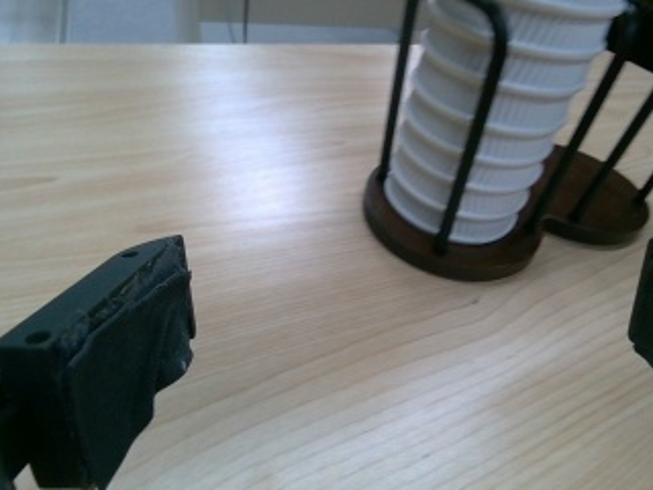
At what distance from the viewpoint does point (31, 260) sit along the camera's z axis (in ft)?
0.699

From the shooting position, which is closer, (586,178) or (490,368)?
(490,368)

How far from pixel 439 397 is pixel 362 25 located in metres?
1.648

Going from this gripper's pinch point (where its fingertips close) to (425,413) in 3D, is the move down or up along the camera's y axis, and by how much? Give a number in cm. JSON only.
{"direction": "down", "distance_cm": 6.0}

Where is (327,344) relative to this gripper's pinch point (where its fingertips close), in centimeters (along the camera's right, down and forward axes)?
(-1.9, 3.6, 8.2)

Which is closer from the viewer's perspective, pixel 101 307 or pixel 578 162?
pixel 101 307

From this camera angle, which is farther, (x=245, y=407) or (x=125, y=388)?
(x=245, y=407)

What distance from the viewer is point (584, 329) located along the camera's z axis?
0.212 m

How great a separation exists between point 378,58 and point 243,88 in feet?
0.536

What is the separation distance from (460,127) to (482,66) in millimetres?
29

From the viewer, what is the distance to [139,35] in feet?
6.960

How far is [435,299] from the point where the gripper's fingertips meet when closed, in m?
0.114

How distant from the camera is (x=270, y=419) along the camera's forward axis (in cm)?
16.7

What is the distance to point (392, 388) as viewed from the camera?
7.11 inches

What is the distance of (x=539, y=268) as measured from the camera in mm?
243

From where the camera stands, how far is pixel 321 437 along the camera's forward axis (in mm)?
164

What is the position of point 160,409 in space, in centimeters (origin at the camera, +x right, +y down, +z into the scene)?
(-6.0, 6.0, 16.7)

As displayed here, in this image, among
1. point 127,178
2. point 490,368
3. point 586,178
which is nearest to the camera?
point 490,368

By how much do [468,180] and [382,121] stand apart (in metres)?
0.162

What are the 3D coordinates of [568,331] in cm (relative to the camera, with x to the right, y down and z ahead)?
(12.1, 4.3, 21.1)

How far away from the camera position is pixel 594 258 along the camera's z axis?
25.4cm

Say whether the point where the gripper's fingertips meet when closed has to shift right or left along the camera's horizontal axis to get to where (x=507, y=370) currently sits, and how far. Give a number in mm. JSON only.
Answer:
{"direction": "right", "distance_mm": 61}

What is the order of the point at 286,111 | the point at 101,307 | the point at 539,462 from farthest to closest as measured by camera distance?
the point at 286,111 → the point at 539,462 → the point at 101,307

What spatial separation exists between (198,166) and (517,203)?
0.189 metres

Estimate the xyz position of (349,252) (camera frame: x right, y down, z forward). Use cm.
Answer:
(1.3, 0.4, 23.8)

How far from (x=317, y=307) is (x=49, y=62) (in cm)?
31.0

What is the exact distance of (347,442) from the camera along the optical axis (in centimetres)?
16.3
